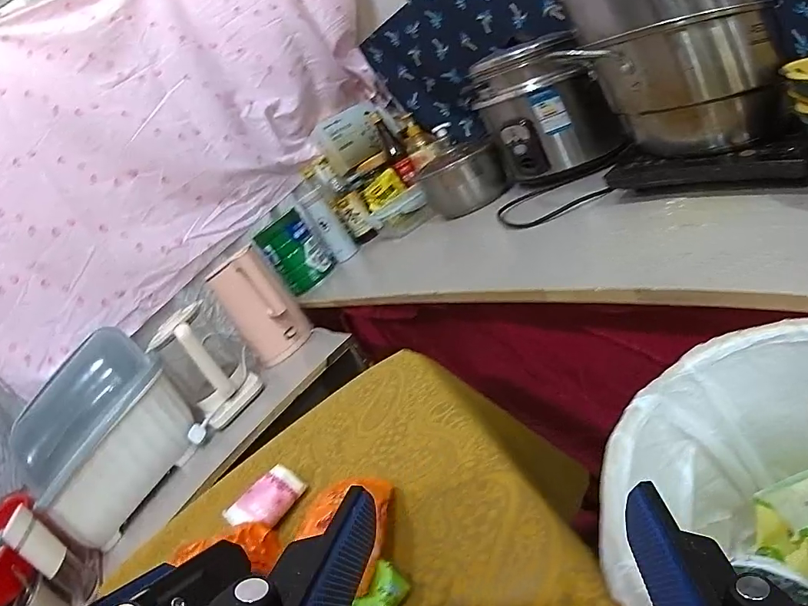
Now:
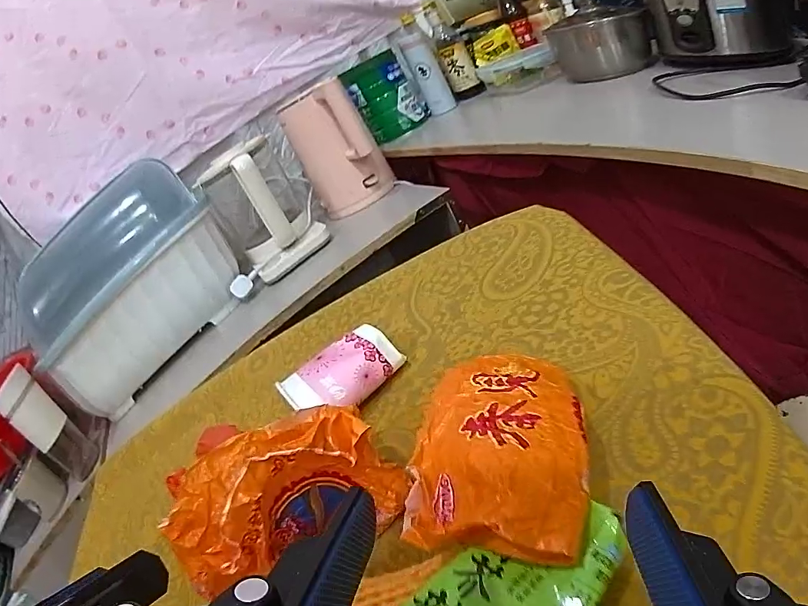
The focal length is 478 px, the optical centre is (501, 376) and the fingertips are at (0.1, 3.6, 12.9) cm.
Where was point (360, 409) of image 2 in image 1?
[279, 525]
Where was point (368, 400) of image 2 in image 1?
[283, 518]
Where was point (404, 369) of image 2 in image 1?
[306, 493]
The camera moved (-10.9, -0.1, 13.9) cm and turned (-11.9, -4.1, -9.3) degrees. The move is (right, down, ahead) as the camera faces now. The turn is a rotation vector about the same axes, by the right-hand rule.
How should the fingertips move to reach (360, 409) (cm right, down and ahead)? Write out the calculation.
Same point in image 1: (279, 525)
Lens distortion: too large to triangulate
Estimated depth ≈ 33.6 cm
Right of the camera ≈ -10.2 cm
Down from the camera ≈ 2.4 cm
From the fingertips = (right, down, depth) - fingertips = (-10.2, 2.4, 33.6) - (0.1, 3.6, 12.9) = (-10.3, -1.2, 20.7) cm
Between the fingers? no
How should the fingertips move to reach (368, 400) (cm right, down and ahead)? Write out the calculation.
Same point in image 1: (283, 518)
Lens distortion: too large to triangulate
Estimated depth ≈ 34.1 cm
Right of the camera ≈ -9.8 cm
Down from the camera ≈ 1.8 cm
From the fingertips = (right, down, depth) - fingertips = (-9.8, 1.8, 34.1) - (0.1, 3.6, 12.9) = (-9.9, -1.8, 21.2) cm
Between the fingers? no
